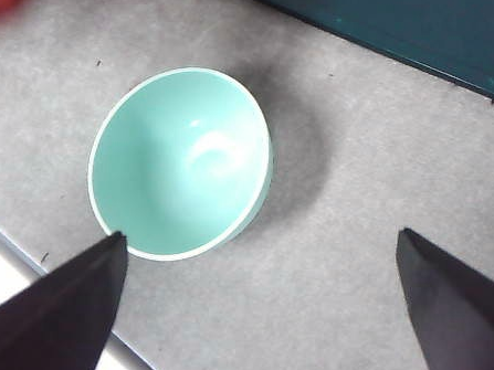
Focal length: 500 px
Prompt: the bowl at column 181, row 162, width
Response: Roughly 10.8 centimetres.

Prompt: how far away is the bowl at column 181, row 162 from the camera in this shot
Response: Roughly 34.0 centimetres.

